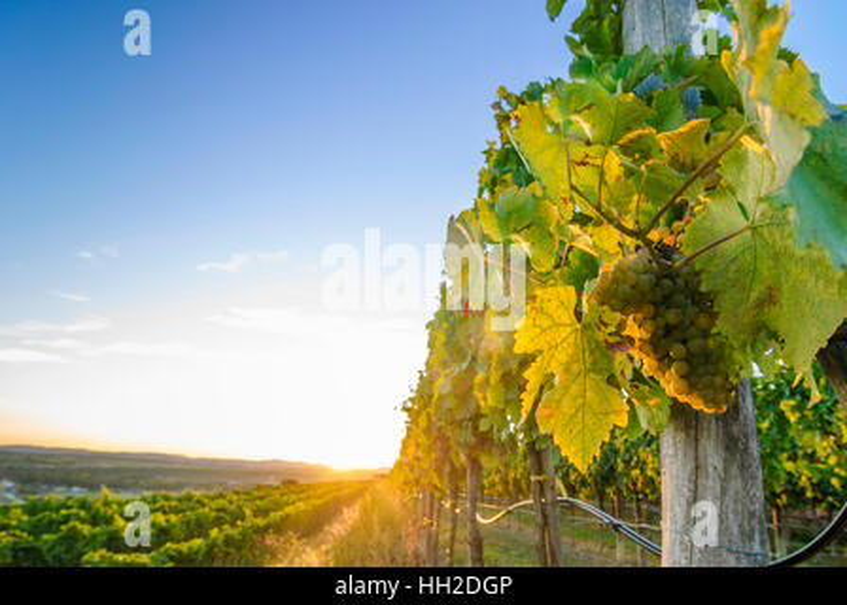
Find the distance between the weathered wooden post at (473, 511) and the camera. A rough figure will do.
139 inches
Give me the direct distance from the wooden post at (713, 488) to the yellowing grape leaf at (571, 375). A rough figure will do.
13 inches
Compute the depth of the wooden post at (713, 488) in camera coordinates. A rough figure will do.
29 inches
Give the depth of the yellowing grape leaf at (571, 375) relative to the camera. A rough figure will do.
22 inches
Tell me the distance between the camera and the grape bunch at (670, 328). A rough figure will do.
19 inches
